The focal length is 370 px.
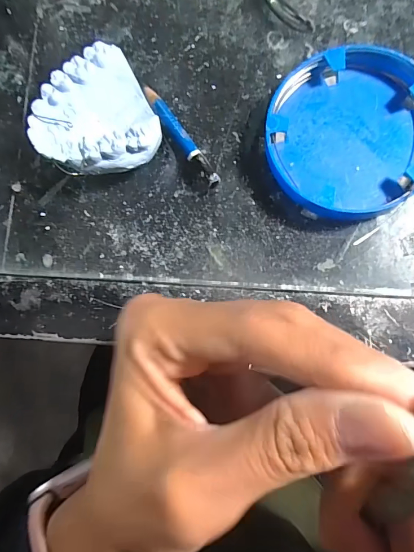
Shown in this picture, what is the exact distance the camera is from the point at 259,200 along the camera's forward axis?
186 mm

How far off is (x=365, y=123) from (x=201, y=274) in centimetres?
10.9

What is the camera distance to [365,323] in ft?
0.577

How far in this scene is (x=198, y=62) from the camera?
19.9 centimetres

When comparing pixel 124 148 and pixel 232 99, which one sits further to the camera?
pixel 232 99

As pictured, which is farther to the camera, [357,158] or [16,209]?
[16,209]

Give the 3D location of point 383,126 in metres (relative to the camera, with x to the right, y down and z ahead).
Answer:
(0.086, -0.073, 0.182)

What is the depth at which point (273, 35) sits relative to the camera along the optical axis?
19.7cm

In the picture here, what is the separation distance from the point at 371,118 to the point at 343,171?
0.099ft

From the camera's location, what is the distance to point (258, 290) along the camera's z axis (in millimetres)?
184

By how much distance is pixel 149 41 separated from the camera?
20.4 centimetres

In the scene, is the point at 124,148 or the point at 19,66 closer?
the point at 124,148

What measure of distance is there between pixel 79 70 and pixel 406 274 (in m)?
0.184

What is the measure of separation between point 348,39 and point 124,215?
14.8 centimetres

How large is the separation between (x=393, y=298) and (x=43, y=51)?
0.758 feet

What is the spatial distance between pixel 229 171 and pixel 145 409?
125 mm

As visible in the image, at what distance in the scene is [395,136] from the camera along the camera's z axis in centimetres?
18.0

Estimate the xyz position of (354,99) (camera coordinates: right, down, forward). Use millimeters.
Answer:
(73, -88, 185)

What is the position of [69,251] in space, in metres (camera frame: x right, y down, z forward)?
(-0.072, -0.013, 0.194)

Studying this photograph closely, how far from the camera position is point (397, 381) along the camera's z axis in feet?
0.262

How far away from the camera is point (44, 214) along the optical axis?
197 millimetres
